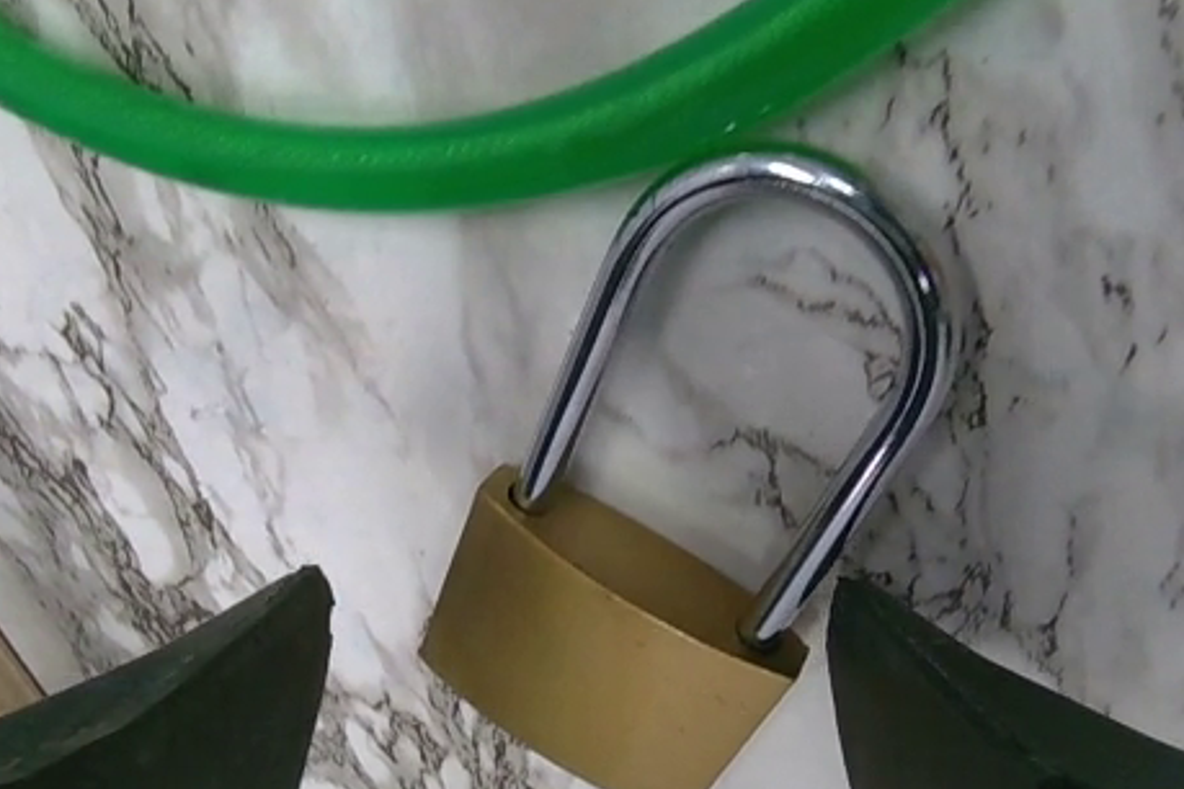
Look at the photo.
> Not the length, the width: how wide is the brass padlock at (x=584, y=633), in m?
My estimate is 0.047 m.
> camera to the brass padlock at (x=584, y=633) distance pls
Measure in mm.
I'd say 158 mm.
